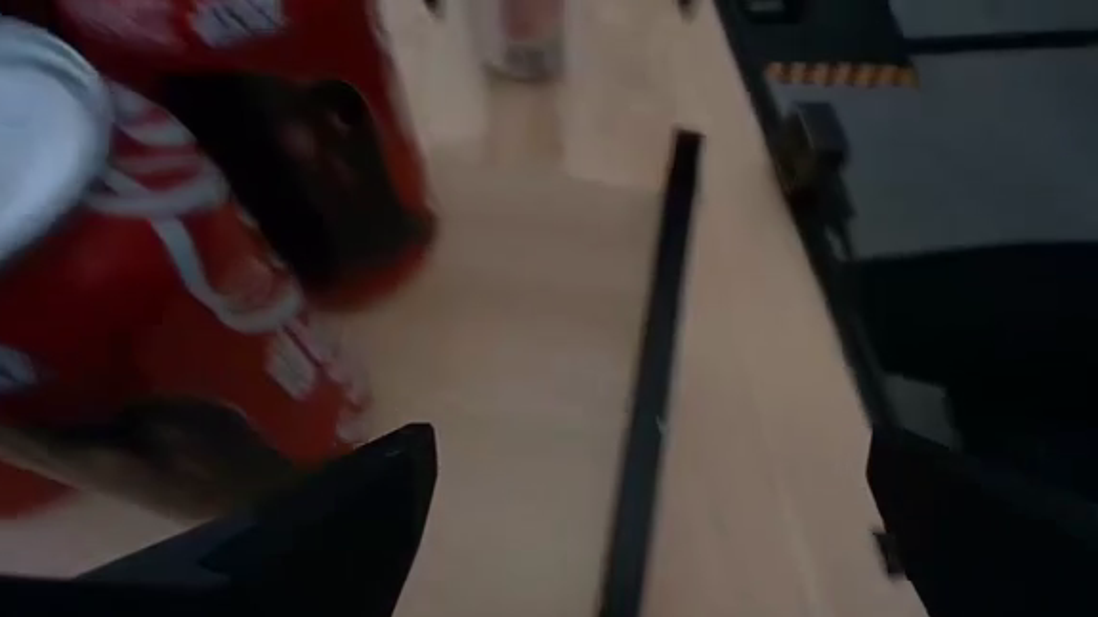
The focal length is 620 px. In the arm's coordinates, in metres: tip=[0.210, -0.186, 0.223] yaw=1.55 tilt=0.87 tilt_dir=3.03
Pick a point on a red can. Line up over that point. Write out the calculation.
Red can: at (268, 69)
Spot straight below the gripper: (622, 530)
Offset right in the picture: about -0.091 m
Offset up in the picture: about 0.095 m
Picture right, in the arm's axes = (cos(yaw), sin(yaw)) = (cos(1.55), sin(1.55)) = (0.021, 1.000)
Picture up, in the arm's axes = (-sin(yaw), cos(yaw)) = (-1.000, 0.021)
Move = offset right * picture right + offset up * picture up = -0.091 * (0.021, 1.000) + 0.095 * (-1.000, 0.021) = (-0.097, -0.089) m
Target = tip + move = (0.210, -0.186) + (-0.097, -0.089) = (0.113, -0.275) m
Distance to move = sqrt((-0.097)^2 + (-0.089)^2) = 0.132 m
Lined up already (within 0.02 m)? 0.132 >= 0.02, so no
